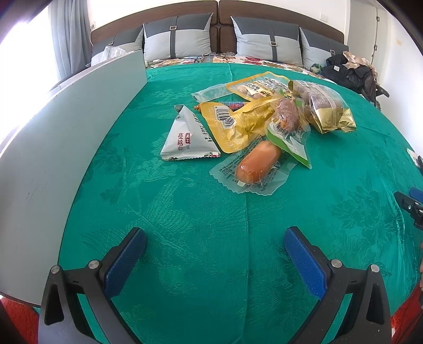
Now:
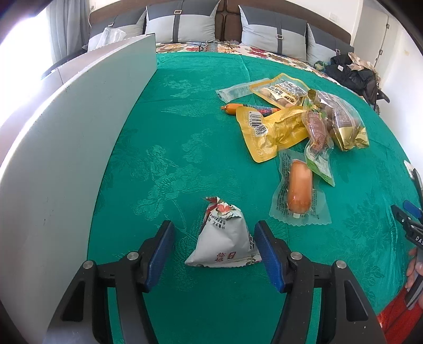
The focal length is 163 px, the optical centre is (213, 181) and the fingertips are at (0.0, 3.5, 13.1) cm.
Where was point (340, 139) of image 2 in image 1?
[318, 121]
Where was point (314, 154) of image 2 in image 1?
[283, 134]
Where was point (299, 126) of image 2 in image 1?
[273, 115]
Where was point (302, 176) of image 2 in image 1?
[259, 150]
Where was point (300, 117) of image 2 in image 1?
[273, 106]
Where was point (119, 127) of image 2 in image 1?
[104, 132]
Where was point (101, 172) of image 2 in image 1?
[84, 169]
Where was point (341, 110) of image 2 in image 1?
[319, 94]
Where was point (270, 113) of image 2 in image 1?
[241, 107]
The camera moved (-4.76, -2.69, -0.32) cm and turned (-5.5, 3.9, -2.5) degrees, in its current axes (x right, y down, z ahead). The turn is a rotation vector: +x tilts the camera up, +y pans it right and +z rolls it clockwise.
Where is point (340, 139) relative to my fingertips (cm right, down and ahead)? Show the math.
Match in image 1: (318, 121)
Lens distortion: too large to triangulate
Depth by eye ≈ 17.7 cm
Right of the camera ≈ 18.3 cm
Down from the camera ≈ -6.1 cm
Offset = (right, down, depth) - fingertips = (18.3, -6.1, 17.7) - (0.0, 3.5, 13.1) = (18.3, -9.6, 4.6) cm
Between the fingers? no
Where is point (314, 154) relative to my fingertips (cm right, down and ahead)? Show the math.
Match in image 1: (283, 134)
Lens distortion: too large to triangulate
Depth by eye ≈ 15.4 cm
Right of the camera ≈ 11.2 cm
Down from the camera ≈ -3.0 cm
Offset = (right, down, depth) - fingertips = (11.2, -3.0, 15.4) - (0.0, 3.5, 13.1) = (11.2, -6.5, 2.3) cm
Between the fingers? no
